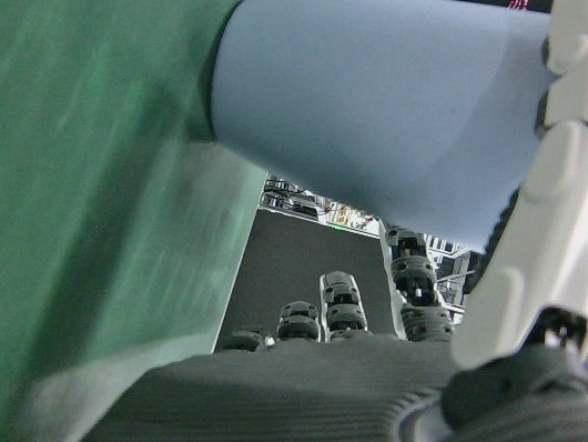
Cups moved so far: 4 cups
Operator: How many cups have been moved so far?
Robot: 4 cups
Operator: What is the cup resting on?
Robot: The cup is on the green surface.
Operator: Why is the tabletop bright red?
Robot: It isn't red; it's green.
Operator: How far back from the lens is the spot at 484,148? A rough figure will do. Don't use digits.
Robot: eleven centimetres
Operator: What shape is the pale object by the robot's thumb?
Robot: Roughly cylindrical
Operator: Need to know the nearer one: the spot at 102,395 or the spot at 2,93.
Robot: the spot at 2,93
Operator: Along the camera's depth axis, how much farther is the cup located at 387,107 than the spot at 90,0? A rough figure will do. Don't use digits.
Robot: four centimetres
